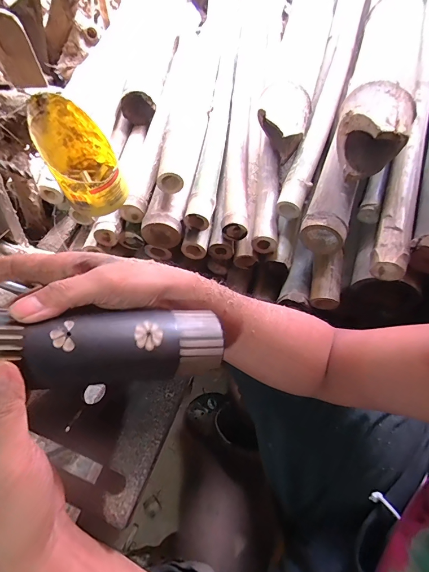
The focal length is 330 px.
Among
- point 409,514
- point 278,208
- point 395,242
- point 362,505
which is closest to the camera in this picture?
point 409,514

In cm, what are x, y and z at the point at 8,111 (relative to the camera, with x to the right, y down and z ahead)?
(-26.0, -22.0, 41.5)

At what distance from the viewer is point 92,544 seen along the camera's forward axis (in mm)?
235

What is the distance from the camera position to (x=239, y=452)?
2.584 feet

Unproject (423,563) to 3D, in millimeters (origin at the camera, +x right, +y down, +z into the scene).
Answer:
(170, 226, 267)

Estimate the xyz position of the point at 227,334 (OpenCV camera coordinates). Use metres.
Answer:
(0.013, 0.049, 0.329)

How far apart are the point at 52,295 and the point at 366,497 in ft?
1.446

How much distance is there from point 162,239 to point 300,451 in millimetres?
416

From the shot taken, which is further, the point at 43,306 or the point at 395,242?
the point at 395,242

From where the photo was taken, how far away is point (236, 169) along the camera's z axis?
65.4cm

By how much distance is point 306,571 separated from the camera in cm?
40.8

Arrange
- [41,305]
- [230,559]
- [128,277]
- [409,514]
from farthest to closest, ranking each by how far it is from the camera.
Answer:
[230,559]
[409,514]
[128,277]
[41,305]

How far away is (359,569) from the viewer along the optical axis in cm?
37.5

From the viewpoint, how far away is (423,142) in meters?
0.568

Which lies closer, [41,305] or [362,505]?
[41,305]

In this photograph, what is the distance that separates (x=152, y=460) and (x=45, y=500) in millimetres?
89

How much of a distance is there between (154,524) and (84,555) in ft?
2.350

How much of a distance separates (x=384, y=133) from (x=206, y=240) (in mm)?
322

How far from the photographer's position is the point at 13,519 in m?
0.181

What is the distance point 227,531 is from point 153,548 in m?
0.183

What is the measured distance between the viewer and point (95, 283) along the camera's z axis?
23.2 centimetres

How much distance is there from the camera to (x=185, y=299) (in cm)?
29.8

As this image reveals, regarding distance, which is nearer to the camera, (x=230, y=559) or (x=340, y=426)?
(x=340, y=426)
